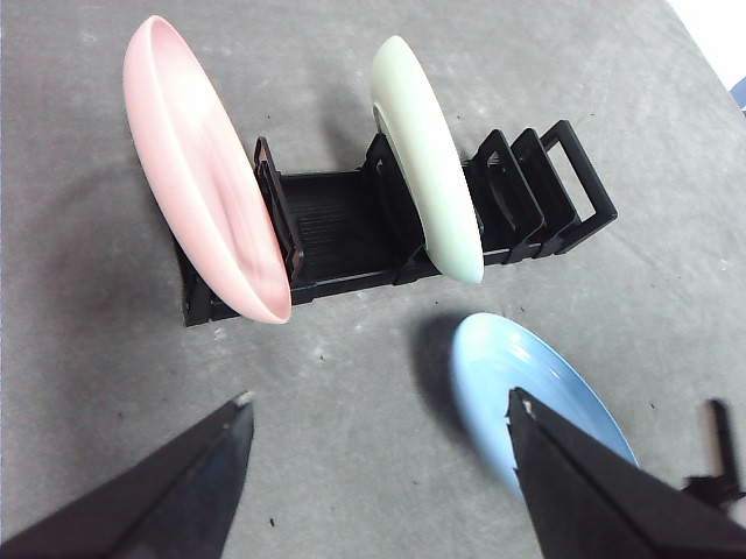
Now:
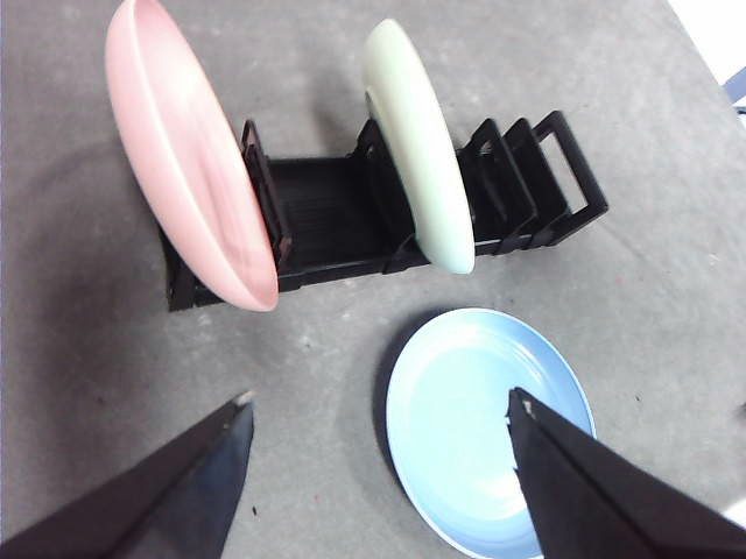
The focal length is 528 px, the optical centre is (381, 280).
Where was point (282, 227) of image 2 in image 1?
[294, 241]
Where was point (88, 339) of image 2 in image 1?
[107, 354]
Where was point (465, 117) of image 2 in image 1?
[473, 128]
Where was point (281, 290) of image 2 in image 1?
[294, 303]
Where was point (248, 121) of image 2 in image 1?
[260, 139]
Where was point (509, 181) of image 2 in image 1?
[518, 190]
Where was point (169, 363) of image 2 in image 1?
[186, 377]
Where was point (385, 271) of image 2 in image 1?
[396, 283]
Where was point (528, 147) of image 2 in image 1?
[536, 156]
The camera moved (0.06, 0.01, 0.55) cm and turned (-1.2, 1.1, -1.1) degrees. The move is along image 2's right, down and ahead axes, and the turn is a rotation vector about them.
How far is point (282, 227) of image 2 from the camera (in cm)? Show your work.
Same point in image 1: (294, 241)
Lens distortion: small
Without the rotation = (294, 241) rotated by (1.2, -1.1, 1.1) degrees = (284, 228)
Shift in x = 284 − 282 = 2 px, too small to triangulate
Depth by eye ≈ 37.1 cm
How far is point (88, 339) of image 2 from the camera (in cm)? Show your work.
Same point in image 1: (107, 354)
Lens distortion: small
Without the rotation = (107, 354) rotated by (1.2, -1.1, 1.1) degrees = (93, 338)
Shift in x = 93 − 88 = 5 px, too small to triangulate
Depth by eye ≈ 35.7 cm
